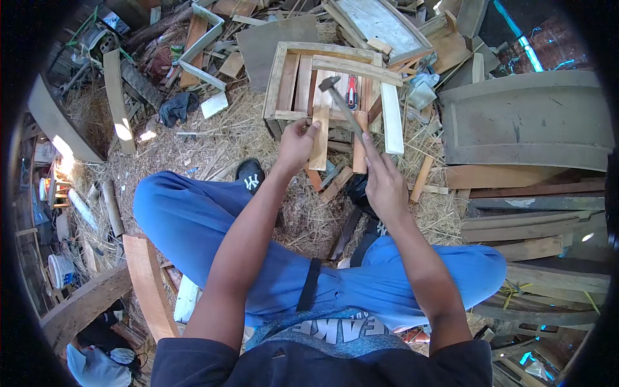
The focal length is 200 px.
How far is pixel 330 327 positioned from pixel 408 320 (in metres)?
0.235

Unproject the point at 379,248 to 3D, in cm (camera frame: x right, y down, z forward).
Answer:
(20.4, 16.1, 61.8)

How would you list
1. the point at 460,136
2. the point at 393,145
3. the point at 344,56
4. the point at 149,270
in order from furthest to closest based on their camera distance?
the point at 460,136 > the point at 344,56 > the point at 149,270 > the point at 393,145

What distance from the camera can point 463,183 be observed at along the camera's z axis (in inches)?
26.84

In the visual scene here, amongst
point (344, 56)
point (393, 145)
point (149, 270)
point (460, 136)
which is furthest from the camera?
point (460, 136)

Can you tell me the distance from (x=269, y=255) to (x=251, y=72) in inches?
26.24

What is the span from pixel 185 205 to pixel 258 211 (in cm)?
14.8

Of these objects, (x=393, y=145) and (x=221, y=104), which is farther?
(x=221, y=104)

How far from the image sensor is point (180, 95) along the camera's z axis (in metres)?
0.643

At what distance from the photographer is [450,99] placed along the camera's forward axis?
2.146 ft

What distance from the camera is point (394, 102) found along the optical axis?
269mm

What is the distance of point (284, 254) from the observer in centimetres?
41.3

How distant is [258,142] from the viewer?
27.07 inches

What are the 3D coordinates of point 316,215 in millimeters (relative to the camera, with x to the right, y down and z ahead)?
(-3, 59, 718)

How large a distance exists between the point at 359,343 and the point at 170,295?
95.0 centimetres

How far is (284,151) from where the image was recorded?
0.367 meters

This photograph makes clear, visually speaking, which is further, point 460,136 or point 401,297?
point 460,136

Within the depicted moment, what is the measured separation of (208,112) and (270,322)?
0.795 m

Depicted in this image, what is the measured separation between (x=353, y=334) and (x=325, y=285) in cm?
16.1

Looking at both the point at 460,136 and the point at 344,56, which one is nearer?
the point at 344,56

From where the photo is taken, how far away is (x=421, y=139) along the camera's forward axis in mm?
712

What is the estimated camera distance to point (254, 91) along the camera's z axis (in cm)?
70.2

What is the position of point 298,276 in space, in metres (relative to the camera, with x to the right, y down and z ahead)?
(-0.039, 0.165, 0.402)
